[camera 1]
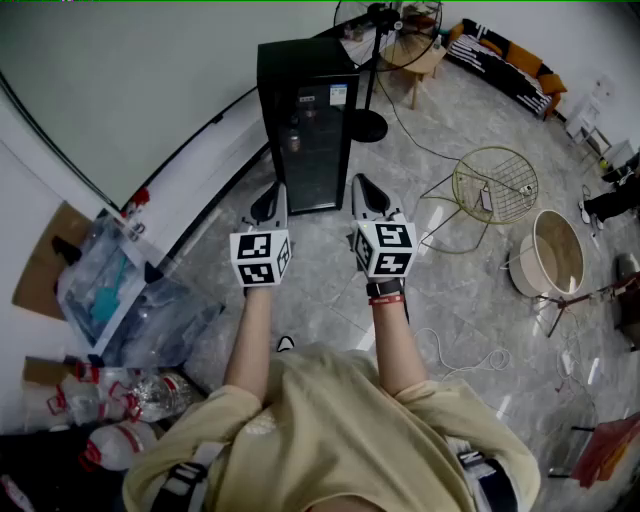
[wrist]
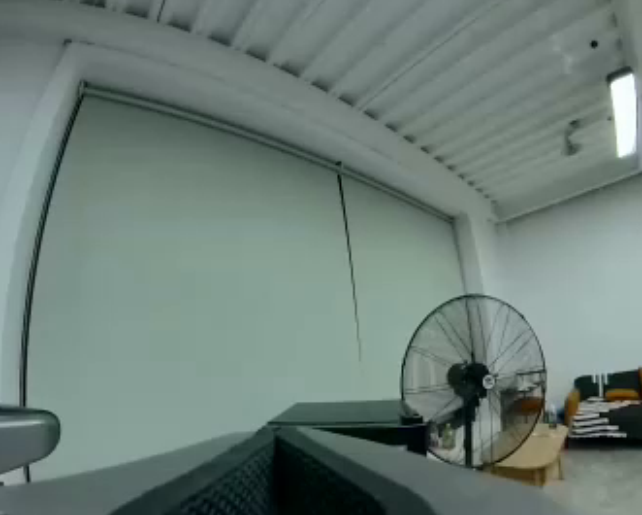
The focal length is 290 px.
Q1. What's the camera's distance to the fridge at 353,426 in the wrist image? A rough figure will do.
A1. 2 feet

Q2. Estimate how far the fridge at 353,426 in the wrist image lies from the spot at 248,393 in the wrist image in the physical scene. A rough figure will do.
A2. 3 feet

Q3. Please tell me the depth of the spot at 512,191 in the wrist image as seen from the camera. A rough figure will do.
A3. 11 feet

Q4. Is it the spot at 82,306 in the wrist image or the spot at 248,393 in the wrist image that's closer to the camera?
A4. the spot at 82,306 in the wrist image

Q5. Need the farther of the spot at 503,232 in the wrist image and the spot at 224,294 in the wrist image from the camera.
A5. the spot at 503,232 in the wrist image

